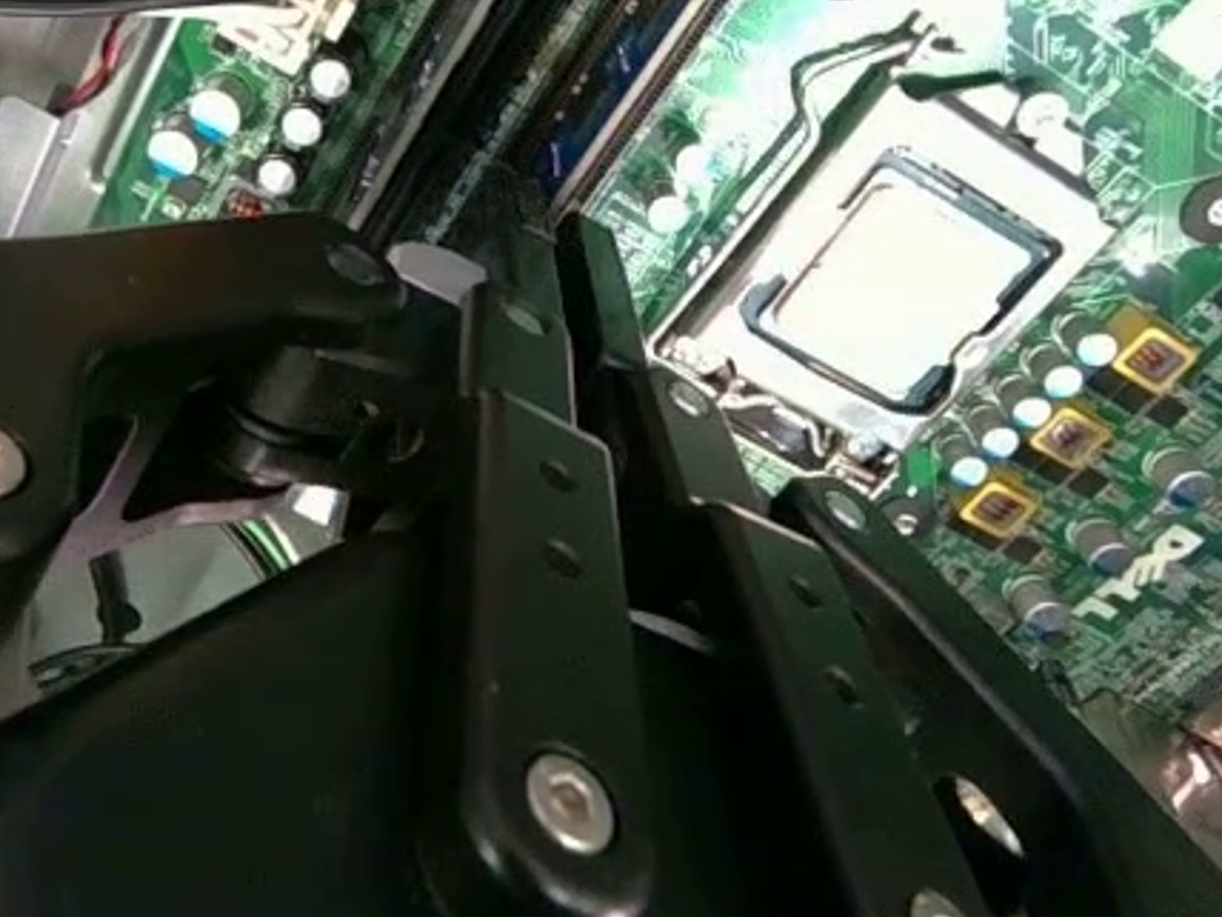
<question>Say the depth of the processor socket at pixel (926, 235). (in cm) Number only.</question>
<answer>17.8</answer>
<question>Could you tell me the width of the processor socket at pixel (926, 235) in cm? Number only.</question>
<answer>5.5</answer>
